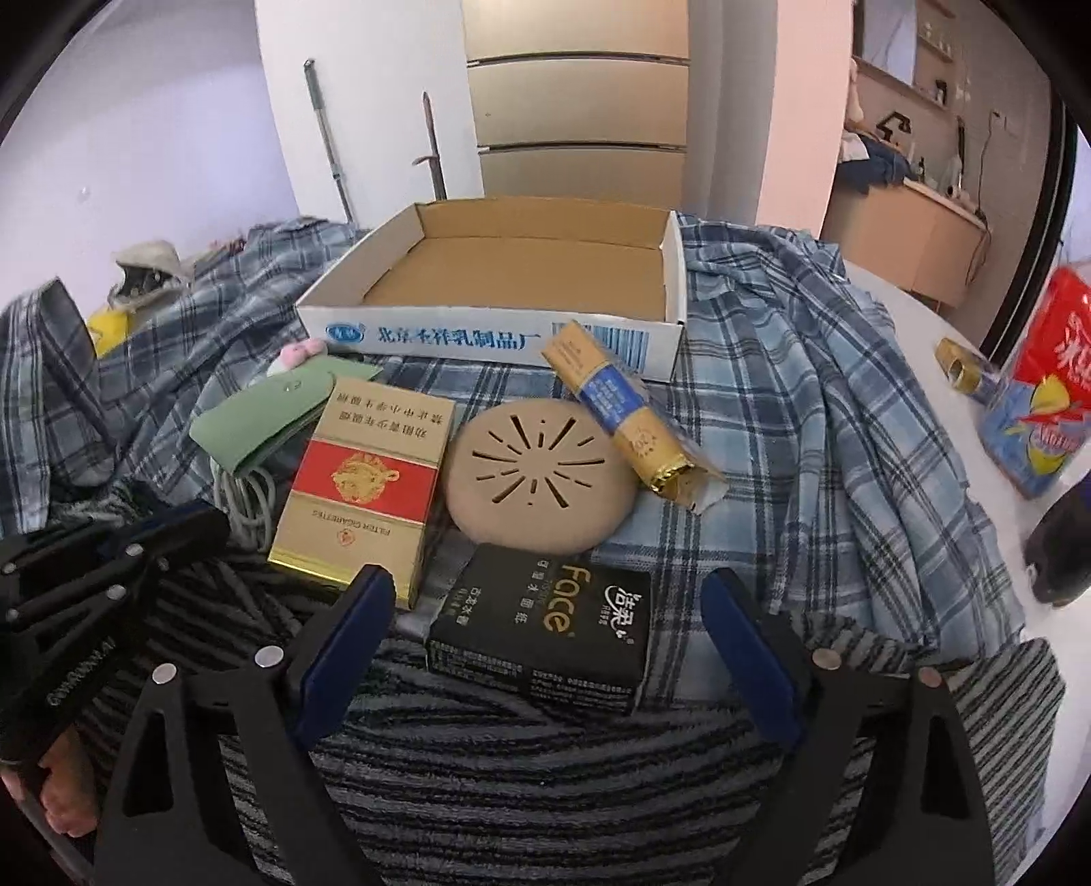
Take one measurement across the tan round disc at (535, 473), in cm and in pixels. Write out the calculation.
Real size: about 7.8 cm
Endpoints: (447, 462), (636, 487)
Size in the image = sqrt((636 - 447)^2 + (487 - 462)^2) = 191 px
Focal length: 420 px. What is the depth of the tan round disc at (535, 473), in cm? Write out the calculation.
Depth = focal length * real size / size in the image = 420 * 7.8 / 191 = 17.2 cm
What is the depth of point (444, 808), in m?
0.083
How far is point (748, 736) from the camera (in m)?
0.082
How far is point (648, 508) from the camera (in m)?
0.175
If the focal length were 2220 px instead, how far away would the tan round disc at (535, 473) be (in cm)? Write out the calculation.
Depth = focal length * real size / size in the image = 2220 * 7.8 / 191 = 90.7 cm
